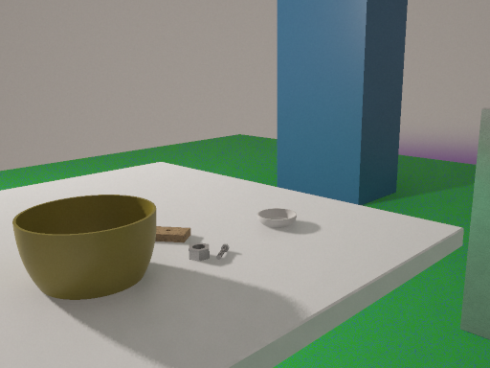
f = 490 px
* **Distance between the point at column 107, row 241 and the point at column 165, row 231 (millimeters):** 198
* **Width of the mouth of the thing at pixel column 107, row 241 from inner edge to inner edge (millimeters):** 147
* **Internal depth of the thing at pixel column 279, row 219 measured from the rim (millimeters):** 12
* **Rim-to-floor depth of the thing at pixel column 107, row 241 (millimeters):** 75
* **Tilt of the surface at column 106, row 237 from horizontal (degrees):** 90
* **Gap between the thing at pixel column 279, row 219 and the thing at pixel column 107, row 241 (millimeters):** 187
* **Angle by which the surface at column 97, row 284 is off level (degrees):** 70
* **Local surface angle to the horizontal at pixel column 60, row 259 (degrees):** 83
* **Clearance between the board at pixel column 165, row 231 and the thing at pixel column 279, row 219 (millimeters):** 104
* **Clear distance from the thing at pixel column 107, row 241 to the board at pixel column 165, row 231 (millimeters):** 54
